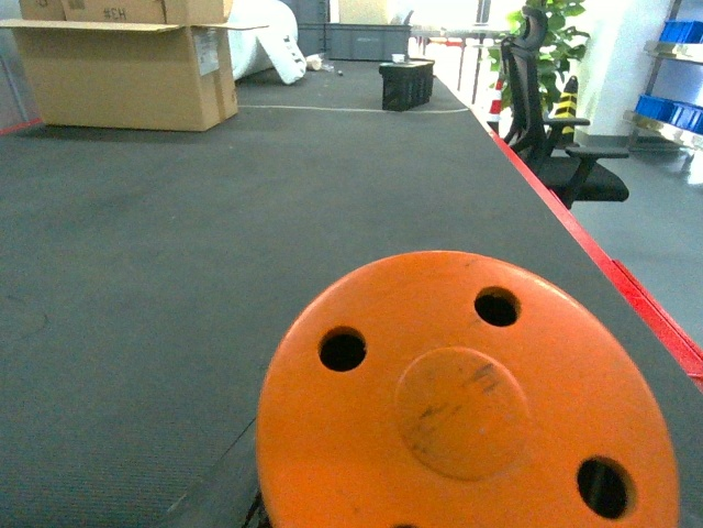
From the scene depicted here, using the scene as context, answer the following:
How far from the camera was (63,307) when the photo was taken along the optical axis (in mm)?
483

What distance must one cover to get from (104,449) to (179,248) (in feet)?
1.089

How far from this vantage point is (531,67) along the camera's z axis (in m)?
1.751

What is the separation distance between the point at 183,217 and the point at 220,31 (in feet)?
2.478

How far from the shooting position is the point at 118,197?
768 mm

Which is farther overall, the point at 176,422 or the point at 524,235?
the point at 524,235

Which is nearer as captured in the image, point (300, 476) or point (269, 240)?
point (300, 476)

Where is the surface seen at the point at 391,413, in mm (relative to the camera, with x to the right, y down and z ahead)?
(5, 22, 69)

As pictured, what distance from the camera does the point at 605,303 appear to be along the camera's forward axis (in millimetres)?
516

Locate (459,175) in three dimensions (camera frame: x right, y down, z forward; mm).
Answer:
(206, -203, 909)

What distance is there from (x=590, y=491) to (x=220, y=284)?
0.508 metres

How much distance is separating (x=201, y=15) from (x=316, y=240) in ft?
2.610

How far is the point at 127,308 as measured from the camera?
0.484 meters

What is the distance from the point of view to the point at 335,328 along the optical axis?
0.255 feet

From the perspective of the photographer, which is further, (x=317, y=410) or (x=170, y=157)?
(x=170, y=157)

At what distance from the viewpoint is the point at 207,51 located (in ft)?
3.697

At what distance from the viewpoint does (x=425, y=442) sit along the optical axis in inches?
2.61
